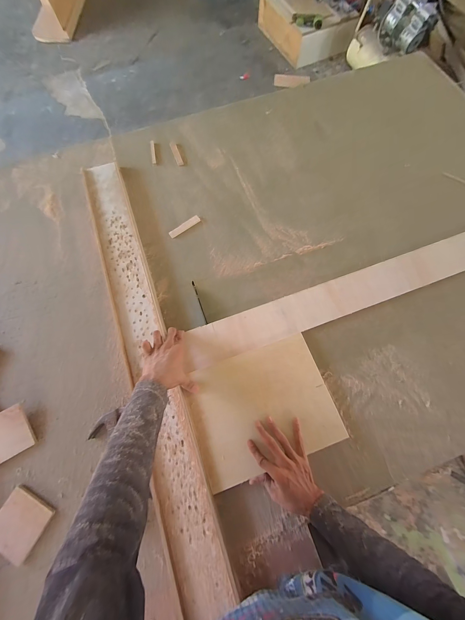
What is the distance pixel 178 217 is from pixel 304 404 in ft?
2.01

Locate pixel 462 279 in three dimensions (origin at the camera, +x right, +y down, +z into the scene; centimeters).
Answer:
(62.2, -8.2, 65.4)

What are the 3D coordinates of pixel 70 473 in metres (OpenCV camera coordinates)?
(-0.351, 0.352, 0.522)

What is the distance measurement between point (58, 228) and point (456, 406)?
1.12 m

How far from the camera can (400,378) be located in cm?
57.2

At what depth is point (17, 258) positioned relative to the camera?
2.176ft

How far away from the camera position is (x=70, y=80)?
5.953 feet

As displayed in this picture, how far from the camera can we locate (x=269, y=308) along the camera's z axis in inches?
24.31

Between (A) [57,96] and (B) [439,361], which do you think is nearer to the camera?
(B) [439,361]

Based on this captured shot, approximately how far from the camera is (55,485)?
1.681 feet

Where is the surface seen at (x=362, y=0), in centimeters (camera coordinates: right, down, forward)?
(92.7, -220.5, 172.3)

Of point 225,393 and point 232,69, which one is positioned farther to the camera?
point 232,69

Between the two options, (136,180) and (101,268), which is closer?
(101,268)

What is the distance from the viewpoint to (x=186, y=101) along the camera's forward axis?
1.93 m

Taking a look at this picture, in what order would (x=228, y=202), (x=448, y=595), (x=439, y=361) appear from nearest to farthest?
(x=448, y=595), (x=439, y=361), (x=228, y=202)

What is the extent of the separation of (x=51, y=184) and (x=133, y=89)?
64.99 inches

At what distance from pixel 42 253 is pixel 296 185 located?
0.76 metres

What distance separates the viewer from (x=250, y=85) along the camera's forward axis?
185.5 centimetres

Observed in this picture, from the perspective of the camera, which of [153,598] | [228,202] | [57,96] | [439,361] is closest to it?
[153,598]

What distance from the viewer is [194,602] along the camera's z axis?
43.8 cm

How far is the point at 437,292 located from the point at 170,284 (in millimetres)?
719

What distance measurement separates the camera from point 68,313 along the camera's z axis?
63.0cm

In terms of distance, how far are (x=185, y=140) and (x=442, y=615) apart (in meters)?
1.14
